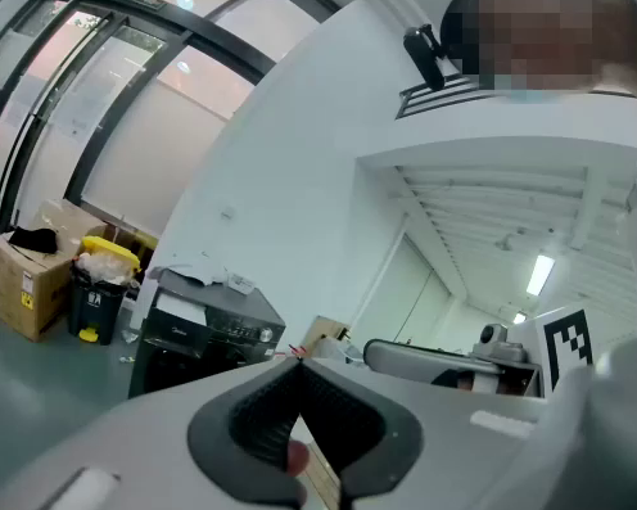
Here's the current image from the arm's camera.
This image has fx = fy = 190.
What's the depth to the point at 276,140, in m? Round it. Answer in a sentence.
The z-distance from the camera to the point at 276,140 is 1.45 m.

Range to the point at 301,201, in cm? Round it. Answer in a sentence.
The range from the camera to the point at 301,201 is 169 cm.

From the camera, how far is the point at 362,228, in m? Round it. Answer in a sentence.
Relative to the camera, the point at 362,228 sits at a depth of 2.17 m.

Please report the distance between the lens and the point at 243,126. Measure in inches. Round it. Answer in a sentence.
The distance between the lens and the point at 243,126 is 51 in.

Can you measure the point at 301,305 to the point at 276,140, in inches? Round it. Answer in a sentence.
The actual distance between the point at 301,305 and the point at 276,140 is close to 61 in.

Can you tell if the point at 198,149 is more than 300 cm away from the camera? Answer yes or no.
No.

